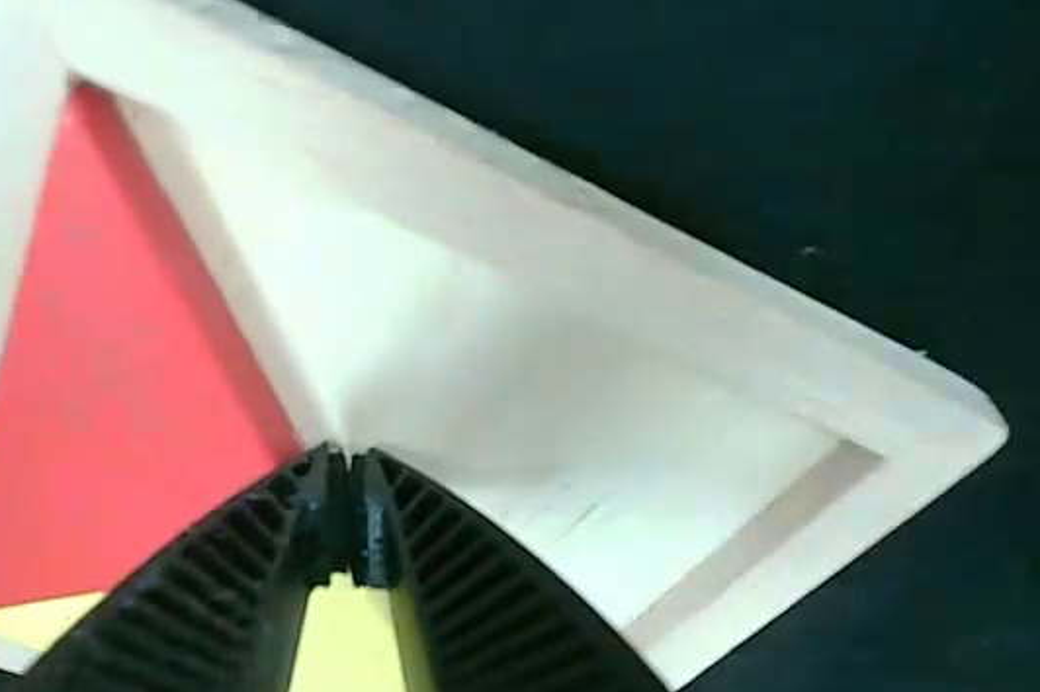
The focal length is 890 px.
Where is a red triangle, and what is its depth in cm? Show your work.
Pixel: (133, 409)
Edges: (4, 348), (287, 419)
Size in the image = sqrt((287 - 4)^2 + (419 - 348)^2) = 292 px
Real size ≈ 3.9 cm
Depth = focal length * real size / size in the image = 890 * 3.9 / 292 = 11.9 cm
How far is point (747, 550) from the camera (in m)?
0.141
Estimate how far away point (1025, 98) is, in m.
0.099
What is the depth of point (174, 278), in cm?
11.0
